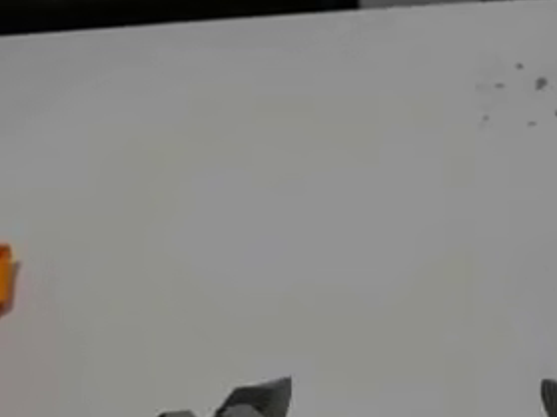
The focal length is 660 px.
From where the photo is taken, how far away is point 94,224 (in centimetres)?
43.7

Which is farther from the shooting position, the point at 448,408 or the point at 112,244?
the point at 112,244

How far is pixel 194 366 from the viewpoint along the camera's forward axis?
325 millimetres

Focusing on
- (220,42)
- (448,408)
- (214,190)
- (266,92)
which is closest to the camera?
(448,408)

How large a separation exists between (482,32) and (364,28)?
0.105m

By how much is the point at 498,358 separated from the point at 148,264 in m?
0.206

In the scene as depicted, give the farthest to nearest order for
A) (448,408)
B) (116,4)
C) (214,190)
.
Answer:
(116,4)
(214,190)
(448,408)

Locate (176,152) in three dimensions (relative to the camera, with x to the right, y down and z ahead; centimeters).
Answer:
(-6.9, -3.9, 48.4)

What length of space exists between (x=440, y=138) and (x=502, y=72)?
0.096 meters

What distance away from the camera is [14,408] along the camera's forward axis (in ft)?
1.091

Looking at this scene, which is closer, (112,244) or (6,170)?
(112,244)

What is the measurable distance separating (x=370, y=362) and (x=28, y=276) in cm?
21.8

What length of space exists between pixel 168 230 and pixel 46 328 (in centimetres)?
8.8

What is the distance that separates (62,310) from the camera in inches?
14.96

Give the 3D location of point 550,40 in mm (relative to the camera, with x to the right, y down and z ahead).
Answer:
(215, -134, 503)

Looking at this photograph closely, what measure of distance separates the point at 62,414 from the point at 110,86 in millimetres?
337

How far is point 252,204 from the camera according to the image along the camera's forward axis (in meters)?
0.418

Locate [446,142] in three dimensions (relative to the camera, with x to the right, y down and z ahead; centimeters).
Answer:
(11.0, -4.3, 42.6)

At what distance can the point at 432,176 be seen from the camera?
400mm

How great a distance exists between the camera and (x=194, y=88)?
0.558 m

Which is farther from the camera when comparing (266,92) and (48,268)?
(266,92)

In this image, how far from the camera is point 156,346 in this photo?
34.2 cm

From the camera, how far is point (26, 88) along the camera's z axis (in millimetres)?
623
